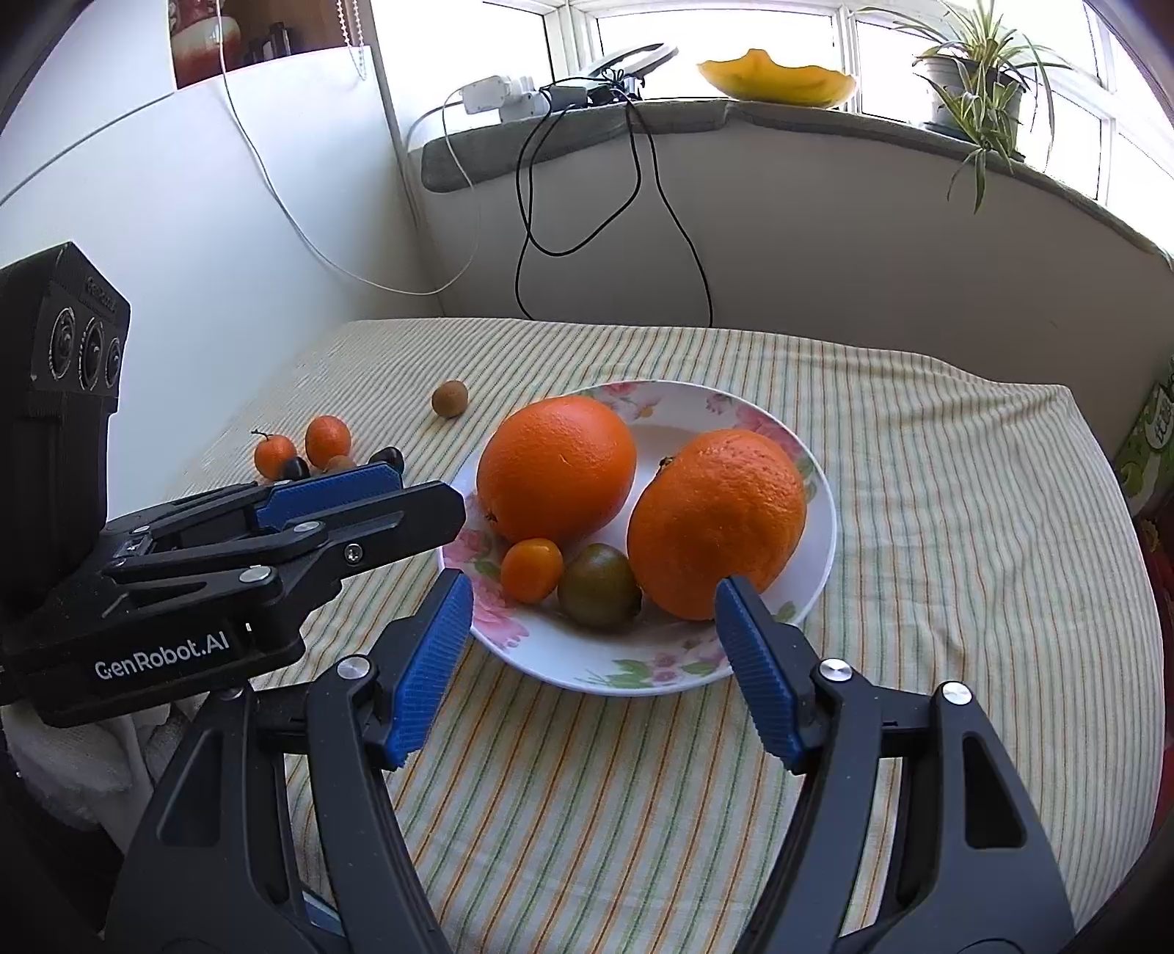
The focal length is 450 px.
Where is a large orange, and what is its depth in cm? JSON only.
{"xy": [723, 508], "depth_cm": 13.4}
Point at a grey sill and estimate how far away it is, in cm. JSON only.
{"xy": [486, 150], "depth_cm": 46.8}
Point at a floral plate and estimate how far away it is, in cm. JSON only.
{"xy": [658, 654], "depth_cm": 15.1}
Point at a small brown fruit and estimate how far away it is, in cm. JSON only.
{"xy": [450, 398], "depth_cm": 30.7}
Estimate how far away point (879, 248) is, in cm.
38.2
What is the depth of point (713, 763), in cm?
13.6
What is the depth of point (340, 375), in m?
0.40
